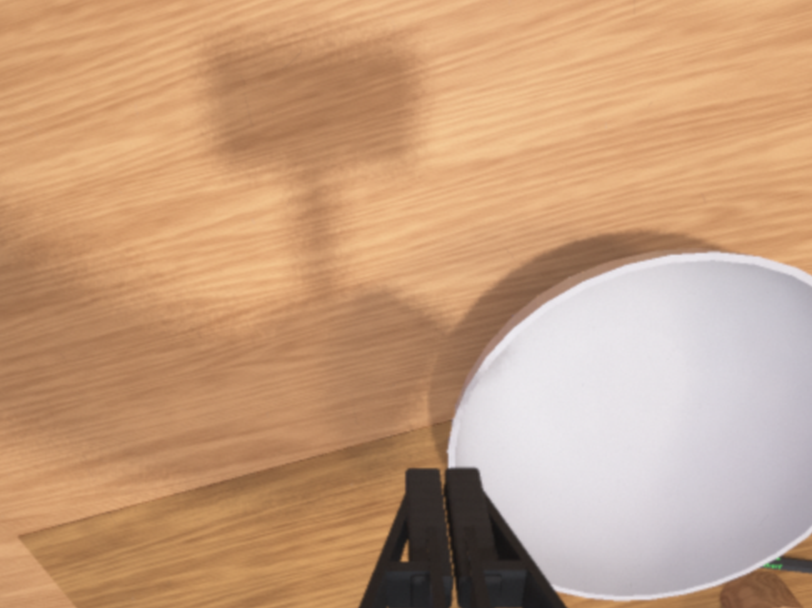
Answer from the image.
To face the pencil head-on, the hand should translate 0.247 meters to the right and 0.210 meters down.
To line the gripper up with the point at (669, 224), it should move 0.122 meters to the right and 0.000 meters up.
The sideways correction needed to align the end effector with the bowl at (672, 420) is 0.144 meters to the right.
Looking through the wrist camera, the vertical separation between the gripper's forward line and the point at (599, 177) is 0.022 meters up.
